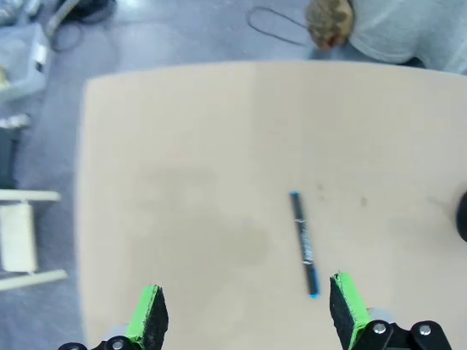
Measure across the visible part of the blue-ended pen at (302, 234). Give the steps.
Real span ≈ 13.2 cm
Endpoints: (294, 191), (315, 297)
Span in pixels = √((315 - 294)² + (297 - 191)²) = 108 px
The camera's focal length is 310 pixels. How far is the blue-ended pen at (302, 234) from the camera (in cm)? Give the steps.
Distance from the camera = focal length · real span / span in pixels = 310 · 13.2 / 108 = 37.9 cm
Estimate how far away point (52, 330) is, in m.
1.29
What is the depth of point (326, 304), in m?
0.36
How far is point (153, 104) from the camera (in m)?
0.38
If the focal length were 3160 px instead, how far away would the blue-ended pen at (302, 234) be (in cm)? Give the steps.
Distance from the camera = focal length · real span / span in pixels = 3160 · 13.2 / 108 = 386.2 cm
